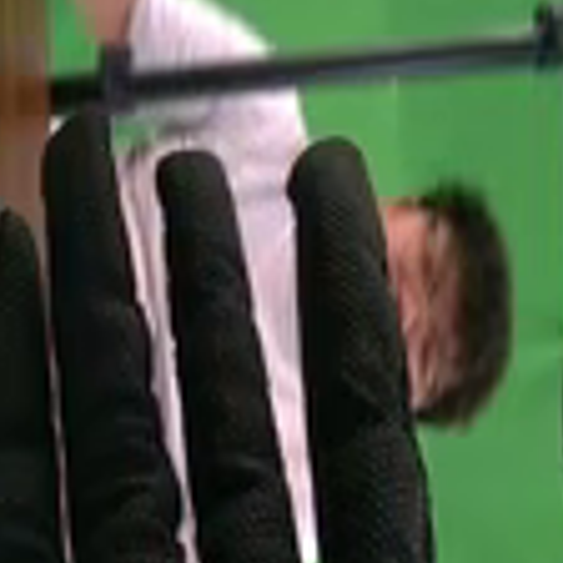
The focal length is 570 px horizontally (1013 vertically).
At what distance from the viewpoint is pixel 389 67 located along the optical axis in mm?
554

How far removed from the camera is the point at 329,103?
160.7 centimetres

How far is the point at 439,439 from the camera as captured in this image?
1.52 m

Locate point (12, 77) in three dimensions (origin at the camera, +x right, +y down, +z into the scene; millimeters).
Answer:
(-191, -82, 387)

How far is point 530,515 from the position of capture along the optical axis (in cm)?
152.3

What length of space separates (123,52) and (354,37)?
3.777ft

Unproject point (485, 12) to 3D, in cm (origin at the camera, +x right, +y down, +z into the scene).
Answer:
(55.1, -41.3, 168.8)

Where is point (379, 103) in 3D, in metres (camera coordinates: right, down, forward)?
(0.259, -0.272, 1.629)

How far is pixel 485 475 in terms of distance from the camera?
1522 millimetres

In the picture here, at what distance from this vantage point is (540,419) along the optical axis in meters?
1.57

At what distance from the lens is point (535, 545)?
4.965 ft

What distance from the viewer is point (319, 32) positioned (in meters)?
1.56

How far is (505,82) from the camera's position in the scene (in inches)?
67.07
